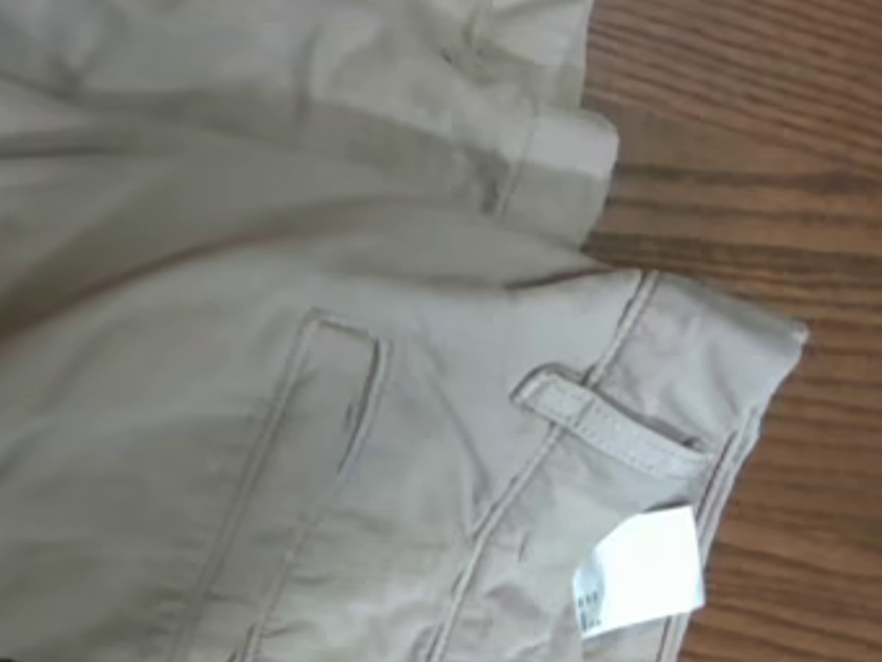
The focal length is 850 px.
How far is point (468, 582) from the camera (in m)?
0.26
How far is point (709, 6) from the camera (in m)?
0.24
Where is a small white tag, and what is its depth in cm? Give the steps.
Pixel: (636, 585)
Edges: (574, 587), (699, 553)
Size in the image = √((699 − 574)² + (587 − 553)²) = 130 px
Physical size ≈ 4.2 cm
Distance from the camera = focal length × physical size ÷ size in the image = 850 × 4.2 ÷ 130 = 27.5 cm
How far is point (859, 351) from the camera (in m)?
0.28
